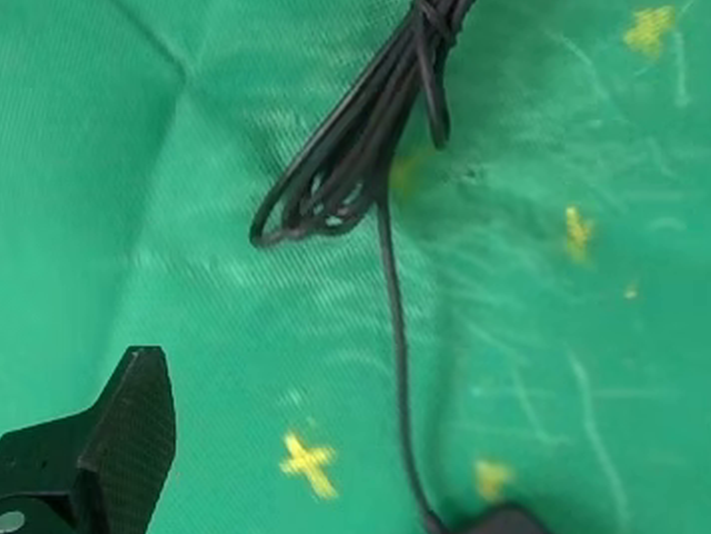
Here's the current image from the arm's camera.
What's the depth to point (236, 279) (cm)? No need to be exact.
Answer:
roughly 23 cm
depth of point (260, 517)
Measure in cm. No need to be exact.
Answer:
roughly 25 cm
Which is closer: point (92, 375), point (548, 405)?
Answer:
point (92, 375)
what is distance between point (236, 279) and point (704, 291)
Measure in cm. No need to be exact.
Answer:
roughly 14 cm
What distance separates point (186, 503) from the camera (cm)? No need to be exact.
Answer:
roughly 24 cm
